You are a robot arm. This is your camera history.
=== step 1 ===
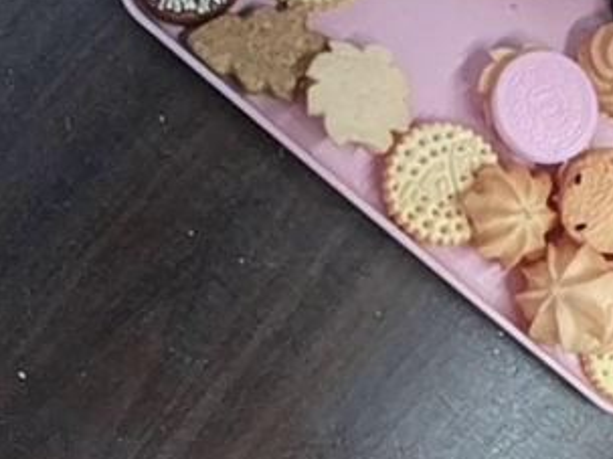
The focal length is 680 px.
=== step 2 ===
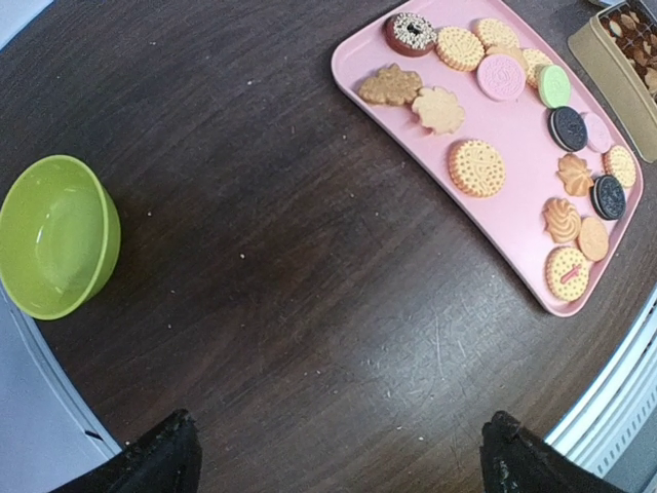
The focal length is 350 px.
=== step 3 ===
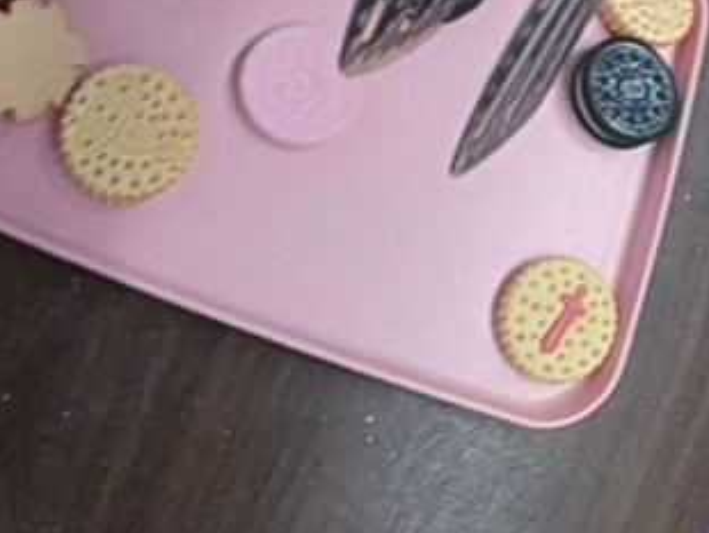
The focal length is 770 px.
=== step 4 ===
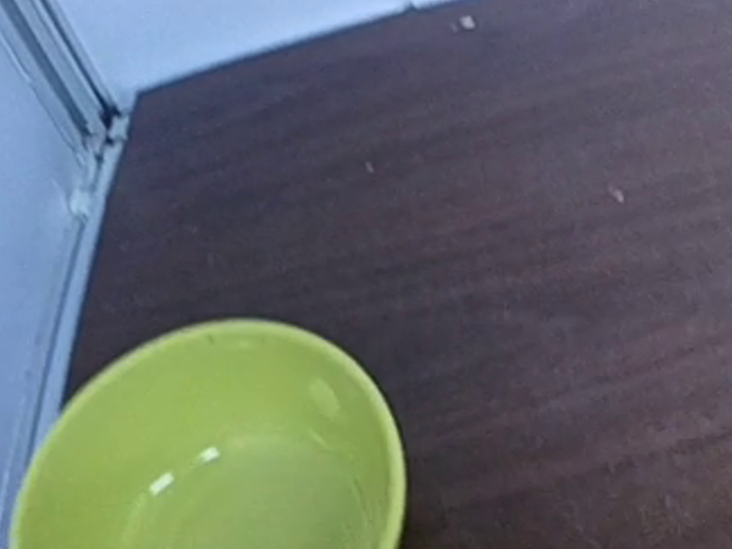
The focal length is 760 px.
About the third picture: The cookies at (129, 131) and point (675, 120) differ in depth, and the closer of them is the cookies at (129, 131).
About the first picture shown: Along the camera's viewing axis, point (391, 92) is 0.256 m out.
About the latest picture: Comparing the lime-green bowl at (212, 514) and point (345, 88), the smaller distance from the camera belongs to the lime-green bowl at (212, 514).
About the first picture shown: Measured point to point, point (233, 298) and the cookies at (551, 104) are 0.145 m apart.
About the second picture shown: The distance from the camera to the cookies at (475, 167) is 0.250 m.
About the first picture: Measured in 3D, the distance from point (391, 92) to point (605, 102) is 0.091 m.
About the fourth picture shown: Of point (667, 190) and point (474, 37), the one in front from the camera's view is point (667, 190).
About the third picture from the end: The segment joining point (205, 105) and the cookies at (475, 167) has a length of 0.220 m.
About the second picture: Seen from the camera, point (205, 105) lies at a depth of 0.246 m.
